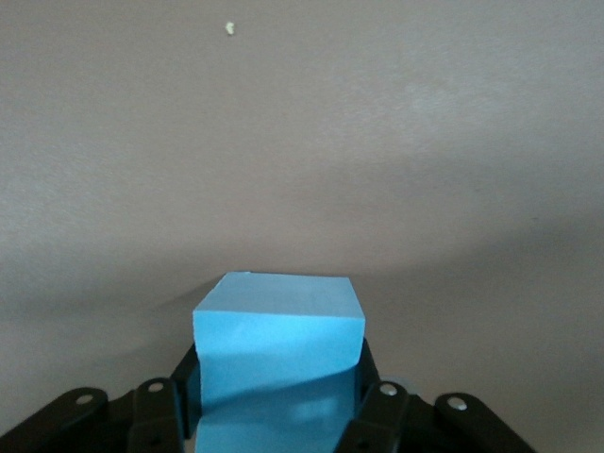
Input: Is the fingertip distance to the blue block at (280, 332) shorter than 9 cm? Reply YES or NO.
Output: YES
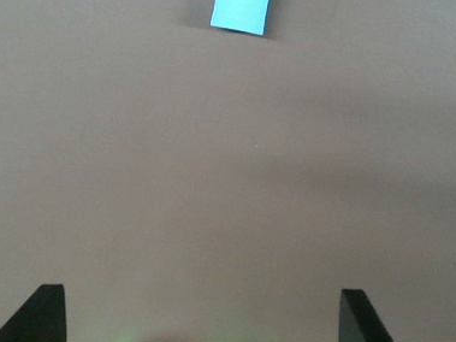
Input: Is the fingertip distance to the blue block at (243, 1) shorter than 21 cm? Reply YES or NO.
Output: NO
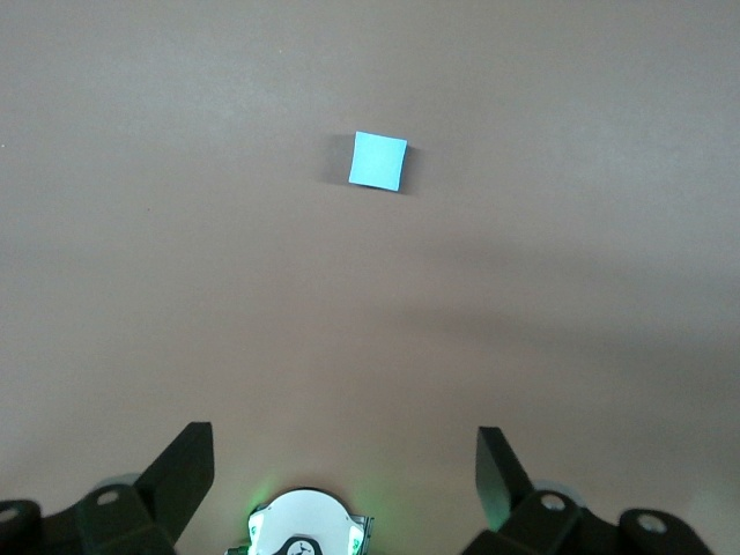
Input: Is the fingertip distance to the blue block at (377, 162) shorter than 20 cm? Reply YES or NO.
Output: NO
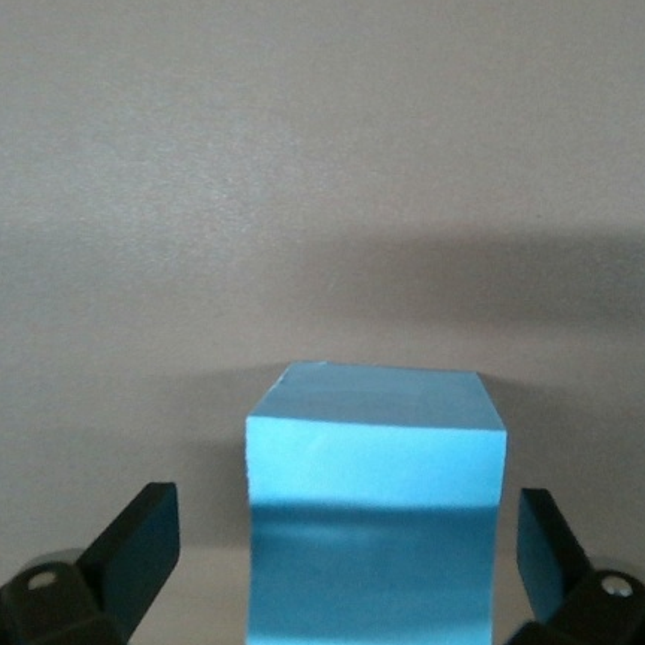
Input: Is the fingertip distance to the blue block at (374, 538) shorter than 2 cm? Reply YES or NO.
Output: NO
